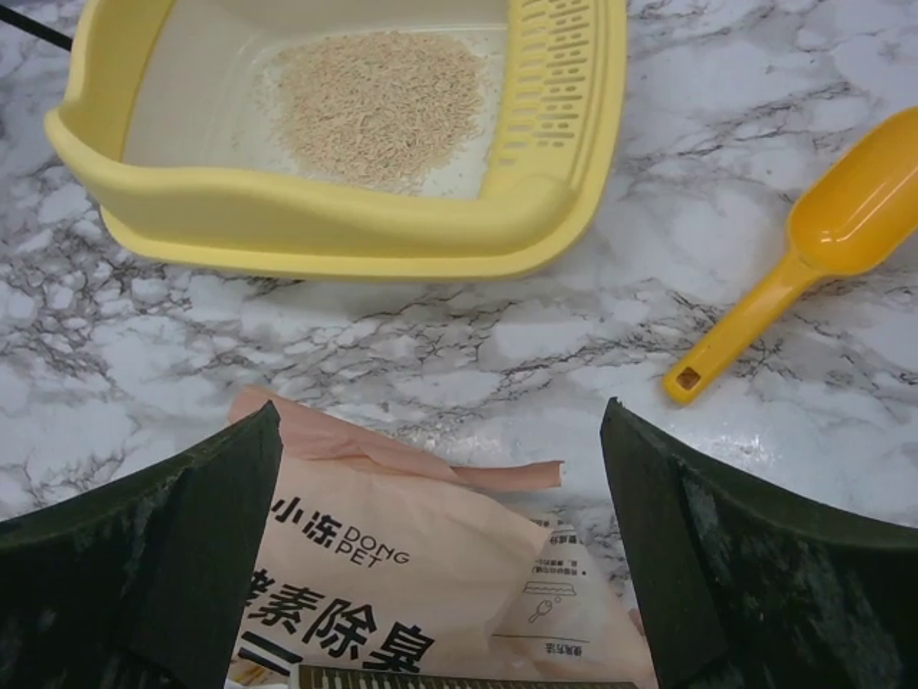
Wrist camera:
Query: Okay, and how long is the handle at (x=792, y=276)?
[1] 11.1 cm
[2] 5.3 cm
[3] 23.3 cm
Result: 1
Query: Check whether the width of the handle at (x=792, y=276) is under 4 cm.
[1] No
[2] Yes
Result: 2
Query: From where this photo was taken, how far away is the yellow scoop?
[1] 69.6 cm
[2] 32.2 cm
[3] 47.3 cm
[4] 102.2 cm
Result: 2
